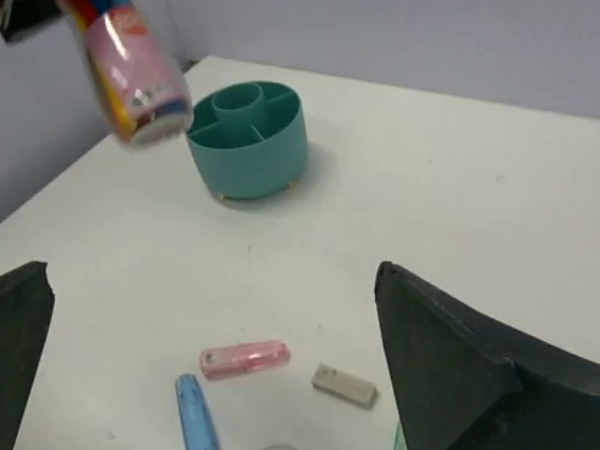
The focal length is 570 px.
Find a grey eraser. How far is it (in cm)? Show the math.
Location: (331, 381)
Opposite edges: (315, 374), (375, 398)
Span in the image = √((375 - 315)² + (398 - 374)²) = 65 px
Actual span ≈ 5.6 cm
Distance from the camera = focal length × actual span / span in the image = 570 × 5.6 / 65 = 49.1 cm
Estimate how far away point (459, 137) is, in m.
0.717
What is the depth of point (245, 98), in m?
0.705
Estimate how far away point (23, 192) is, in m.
0.887
